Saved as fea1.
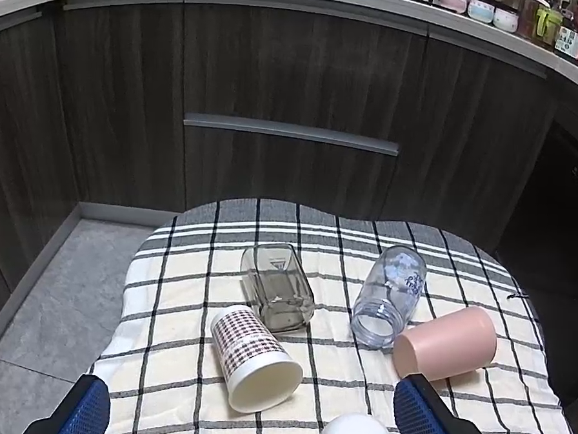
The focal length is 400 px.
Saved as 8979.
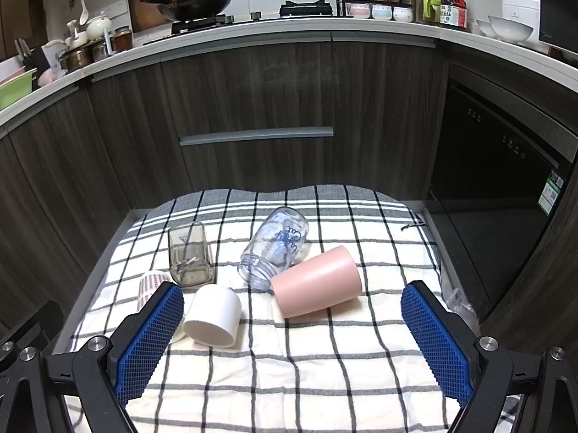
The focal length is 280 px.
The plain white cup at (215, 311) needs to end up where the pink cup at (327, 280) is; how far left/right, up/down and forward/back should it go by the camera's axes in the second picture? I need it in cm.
13.4 to the right, then 3.3 up, then 2.9 forward
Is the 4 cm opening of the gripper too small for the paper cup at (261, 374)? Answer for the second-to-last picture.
yes
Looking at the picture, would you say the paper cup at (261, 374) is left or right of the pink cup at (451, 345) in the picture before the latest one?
left
